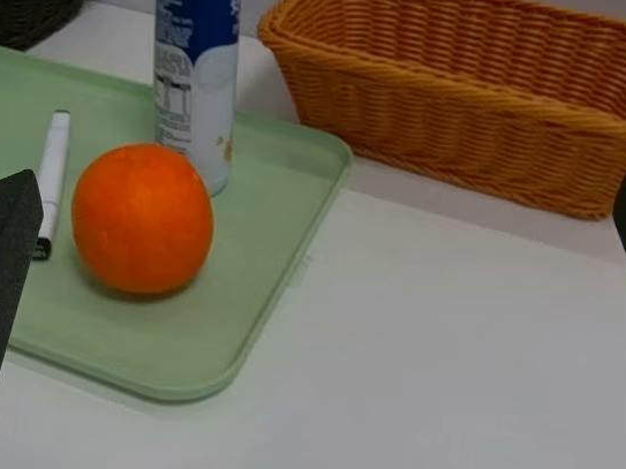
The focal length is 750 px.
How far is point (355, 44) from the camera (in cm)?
63.0
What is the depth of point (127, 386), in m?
0.35
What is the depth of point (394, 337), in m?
0.40
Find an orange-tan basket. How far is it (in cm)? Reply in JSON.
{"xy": [513, 96], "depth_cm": 44.4}
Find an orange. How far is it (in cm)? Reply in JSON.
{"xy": [140, 205], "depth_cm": 35.8}
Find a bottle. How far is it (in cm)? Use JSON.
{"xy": [195, 44], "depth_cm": 41.3}
